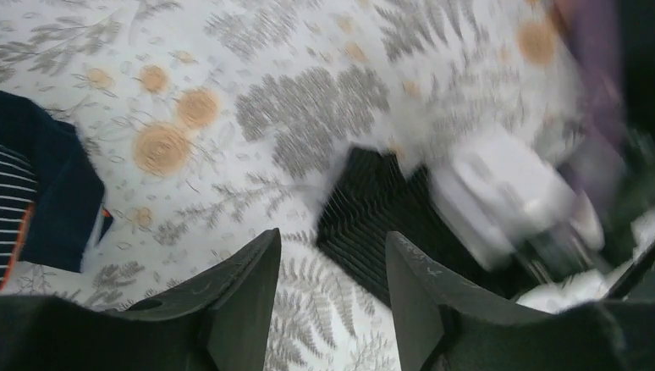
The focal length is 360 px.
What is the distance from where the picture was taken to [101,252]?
0.256 m

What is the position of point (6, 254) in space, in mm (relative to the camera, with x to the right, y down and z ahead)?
(-180, 39, 206)

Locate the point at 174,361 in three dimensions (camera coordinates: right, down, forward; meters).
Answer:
(-0.023, 0.027, 0.054)

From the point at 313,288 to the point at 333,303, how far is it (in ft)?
0.066

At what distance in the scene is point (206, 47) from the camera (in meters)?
0.295

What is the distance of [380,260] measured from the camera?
284mm

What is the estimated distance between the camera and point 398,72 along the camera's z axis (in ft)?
1.073

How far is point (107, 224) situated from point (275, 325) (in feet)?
0.459

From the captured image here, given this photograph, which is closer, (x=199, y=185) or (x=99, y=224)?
(x=99, y=224)

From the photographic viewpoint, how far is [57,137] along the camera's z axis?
0.229m

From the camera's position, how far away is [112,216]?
26.2 cm

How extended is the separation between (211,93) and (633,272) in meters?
0.427

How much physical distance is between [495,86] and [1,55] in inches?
15.80

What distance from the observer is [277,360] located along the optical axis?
10.57 inches

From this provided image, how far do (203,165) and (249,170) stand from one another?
0.112 feet

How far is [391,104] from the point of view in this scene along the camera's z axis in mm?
320

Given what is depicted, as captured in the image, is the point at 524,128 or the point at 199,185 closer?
the point at 199,185

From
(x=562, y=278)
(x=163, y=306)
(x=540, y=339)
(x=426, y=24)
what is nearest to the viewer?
(x=540, y=339)

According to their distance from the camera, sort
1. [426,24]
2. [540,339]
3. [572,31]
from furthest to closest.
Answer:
[572,31] > [426,24] > [540,339]

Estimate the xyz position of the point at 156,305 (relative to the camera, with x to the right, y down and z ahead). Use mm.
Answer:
(-34, 24, 72)

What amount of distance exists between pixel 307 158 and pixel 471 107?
16.4cm

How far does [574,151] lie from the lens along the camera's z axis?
0.202m

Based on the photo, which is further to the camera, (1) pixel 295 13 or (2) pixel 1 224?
(1) pixel 295 13
